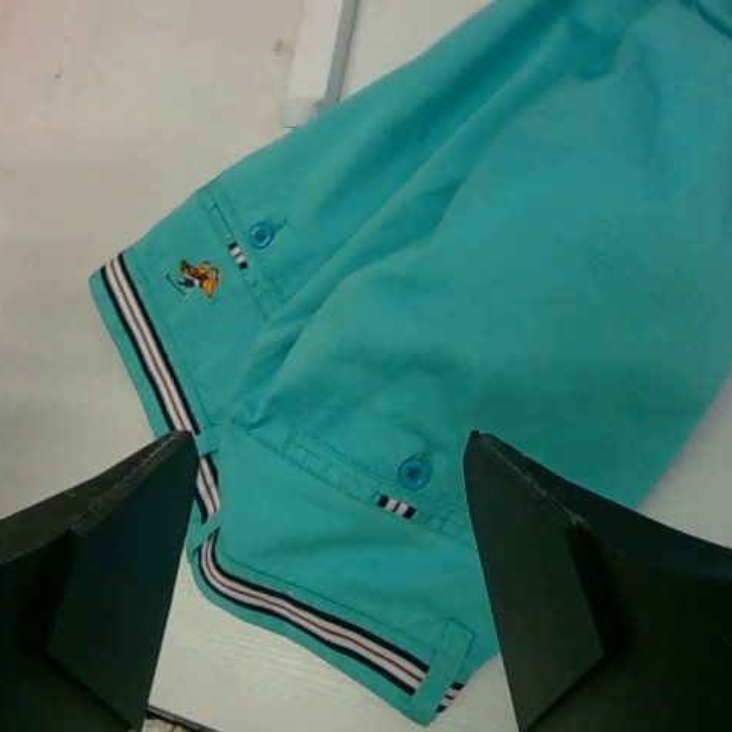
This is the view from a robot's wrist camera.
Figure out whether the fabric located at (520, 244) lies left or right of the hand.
From what I can see, right.

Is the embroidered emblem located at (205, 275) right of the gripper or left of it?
The answer is left.

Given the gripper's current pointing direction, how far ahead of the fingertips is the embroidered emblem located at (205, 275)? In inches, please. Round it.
Looks like 8 inches.

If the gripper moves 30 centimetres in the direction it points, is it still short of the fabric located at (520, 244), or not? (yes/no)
no

